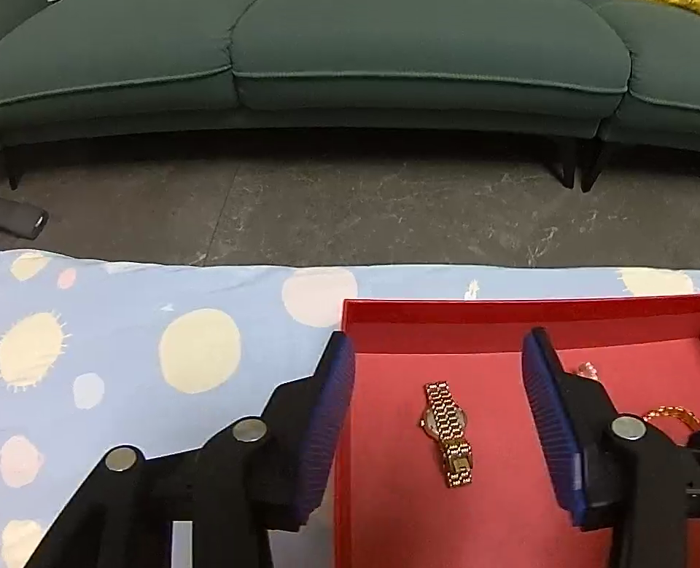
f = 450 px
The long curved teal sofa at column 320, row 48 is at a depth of 639 millimeters.
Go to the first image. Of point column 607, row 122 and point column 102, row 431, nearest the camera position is point column 102, row 431.
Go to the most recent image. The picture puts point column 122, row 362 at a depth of 249 millimeters.
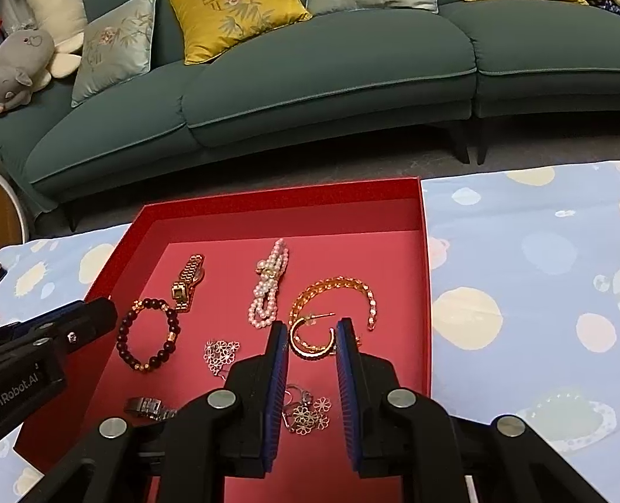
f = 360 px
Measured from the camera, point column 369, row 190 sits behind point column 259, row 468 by 182 millimeters.
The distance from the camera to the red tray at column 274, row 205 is 273 millimeters.
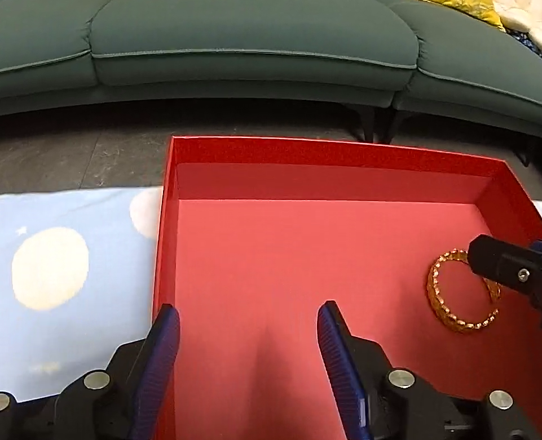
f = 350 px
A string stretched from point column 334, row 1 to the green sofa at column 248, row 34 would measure 254 millimeters.
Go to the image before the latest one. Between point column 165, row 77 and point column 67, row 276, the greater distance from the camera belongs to point column 165, row 77.
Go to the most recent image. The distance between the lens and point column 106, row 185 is 747 millimeters.
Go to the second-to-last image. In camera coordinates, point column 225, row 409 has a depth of 75 millimeters.
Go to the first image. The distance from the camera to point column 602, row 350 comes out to 242 millimeters.
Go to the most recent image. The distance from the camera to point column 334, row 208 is 226 millimeters.
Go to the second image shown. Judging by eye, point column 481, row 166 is 886 millimeters from the camera.
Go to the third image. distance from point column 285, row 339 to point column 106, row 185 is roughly 713 millimeters
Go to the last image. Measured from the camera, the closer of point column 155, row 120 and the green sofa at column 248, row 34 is the green sofa at column 248, row 34.
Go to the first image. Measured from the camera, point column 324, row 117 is 753 millimeters away.
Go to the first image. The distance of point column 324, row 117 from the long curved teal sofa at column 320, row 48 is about 138 millimeters.
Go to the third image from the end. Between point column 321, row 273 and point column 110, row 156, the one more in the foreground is point column 321, row 273.
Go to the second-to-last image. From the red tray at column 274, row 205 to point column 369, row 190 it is 73 millimeters.
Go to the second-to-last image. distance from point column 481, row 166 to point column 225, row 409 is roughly 983 millimeters
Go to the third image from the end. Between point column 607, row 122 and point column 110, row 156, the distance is 1179 millimeters.
